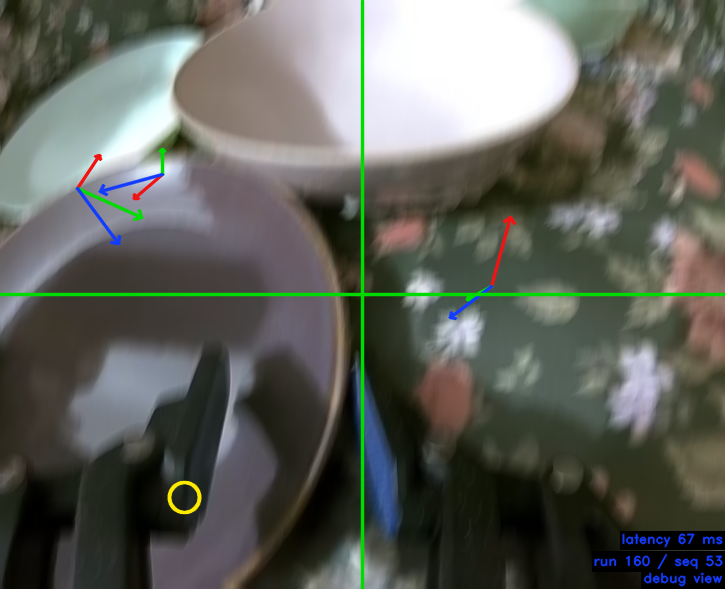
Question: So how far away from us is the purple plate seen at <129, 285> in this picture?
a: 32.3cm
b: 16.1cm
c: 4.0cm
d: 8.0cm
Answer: b

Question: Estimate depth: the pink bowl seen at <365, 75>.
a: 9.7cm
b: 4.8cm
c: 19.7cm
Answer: c

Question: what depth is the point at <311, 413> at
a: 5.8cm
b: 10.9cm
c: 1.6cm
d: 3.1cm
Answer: b

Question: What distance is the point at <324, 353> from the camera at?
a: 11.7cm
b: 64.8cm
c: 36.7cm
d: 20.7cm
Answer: a

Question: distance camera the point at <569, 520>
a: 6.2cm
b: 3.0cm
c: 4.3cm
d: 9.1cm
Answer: a

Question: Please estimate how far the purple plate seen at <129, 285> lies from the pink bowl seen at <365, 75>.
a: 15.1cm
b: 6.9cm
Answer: a

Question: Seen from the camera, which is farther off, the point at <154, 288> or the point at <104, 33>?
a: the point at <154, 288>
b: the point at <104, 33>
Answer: b

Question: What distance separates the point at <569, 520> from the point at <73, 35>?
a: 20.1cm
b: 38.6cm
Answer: b

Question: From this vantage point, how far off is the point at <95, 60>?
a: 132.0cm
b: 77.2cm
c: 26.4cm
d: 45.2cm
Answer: c

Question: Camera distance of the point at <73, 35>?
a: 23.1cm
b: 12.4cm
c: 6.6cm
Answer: a

